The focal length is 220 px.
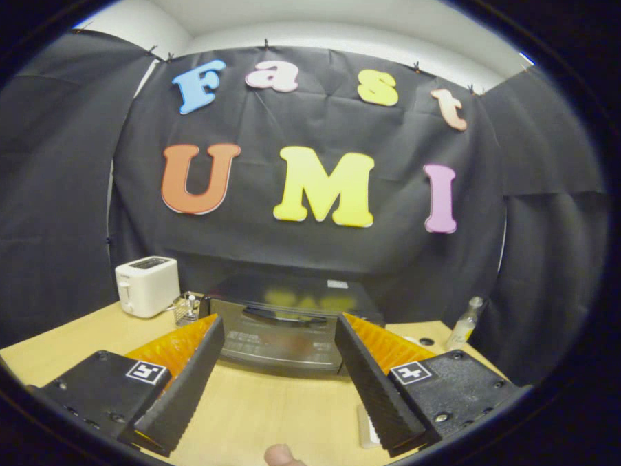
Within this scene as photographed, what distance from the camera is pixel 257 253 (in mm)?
773

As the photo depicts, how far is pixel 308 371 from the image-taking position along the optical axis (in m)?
0.386

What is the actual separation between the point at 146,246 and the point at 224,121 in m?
0.680

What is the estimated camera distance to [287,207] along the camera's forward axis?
776mm

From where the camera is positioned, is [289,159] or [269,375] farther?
[289,159]

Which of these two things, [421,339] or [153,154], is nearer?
[421,339]

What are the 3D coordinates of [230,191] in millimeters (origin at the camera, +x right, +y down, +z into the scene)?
(-288, -174, 758)

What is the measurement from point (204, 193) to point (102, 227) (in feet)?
1.693

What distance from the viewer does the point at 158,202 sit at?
0.733 meters

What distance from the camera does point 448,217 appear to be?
777mm

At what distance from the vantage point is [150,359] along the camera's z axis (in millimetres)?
68

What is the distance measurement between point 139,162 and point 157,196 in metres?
0.207

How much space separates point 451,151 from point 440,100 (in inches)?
13.48

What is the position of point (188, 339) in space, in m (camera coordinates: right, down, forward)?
(-0.068, 0.072, 0.100)

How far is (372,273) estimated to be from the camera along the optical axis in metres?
0.790

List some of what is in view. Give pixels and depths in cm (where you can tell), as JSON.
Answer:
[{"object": "white pop-up toaster", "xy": [147, 284], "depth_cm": 47.0}, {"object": "small clear glass container", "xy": [188, 308]}, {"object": "black toaster oven", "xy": [287, 325]}, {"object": "wooden table", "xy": [249, 408]}, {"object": "small clear bottle", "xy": [466, 322]}]

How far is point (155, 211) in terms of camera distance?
0.733 m

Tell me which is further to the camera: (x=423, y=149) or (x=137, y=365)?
(x=423, y=149)
